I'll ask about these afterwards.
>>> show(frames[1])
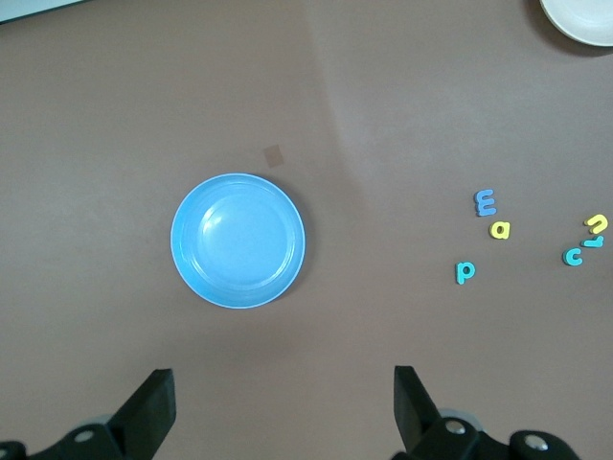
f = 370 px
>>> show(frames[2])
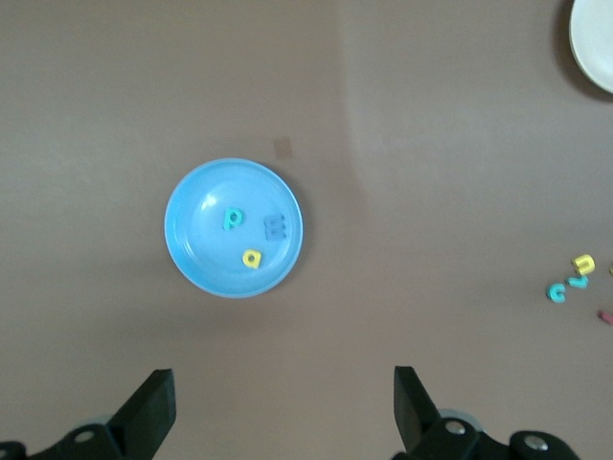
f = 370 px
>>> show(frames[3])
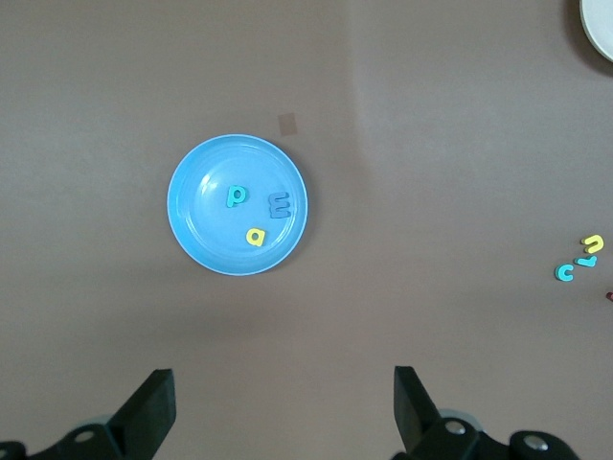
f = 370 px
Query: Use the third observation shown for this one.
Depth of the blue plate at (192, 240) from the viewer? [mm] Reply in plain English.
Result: That's 538 millimetres.
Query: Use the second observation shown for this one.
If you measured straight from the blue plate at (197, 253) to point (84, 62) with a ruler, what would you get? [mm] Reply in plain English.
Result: It comes to 319 millimetres.
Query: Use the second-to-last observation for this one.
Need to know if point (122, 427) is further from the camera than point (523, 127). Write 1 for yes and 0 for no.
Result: 0
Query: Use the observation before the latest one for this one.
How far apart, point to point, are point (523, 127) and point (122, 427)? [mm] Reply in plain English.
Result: It's about 590 millimetres.
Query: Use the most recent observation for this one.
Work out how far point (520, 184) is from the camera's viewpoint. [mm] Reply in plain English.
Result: I'd say 531 millimetres.
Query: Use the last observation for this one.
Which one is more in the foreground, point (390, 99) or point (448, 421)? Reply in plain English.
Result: Closer: point (448, 421)
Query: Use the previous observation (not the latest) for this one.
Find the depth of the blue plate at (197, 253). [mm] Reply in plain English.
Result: The camera is 551 millimetres from the blue plate at (197, 253).
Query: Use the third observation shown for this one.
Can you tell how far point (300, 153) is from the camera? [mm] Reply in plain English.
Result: It's roughly 534 millimetres from the lens.
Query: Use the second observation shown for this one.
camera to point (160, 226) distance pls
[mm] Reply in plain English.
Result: Roughly 557 millimetres from the viewpoint.
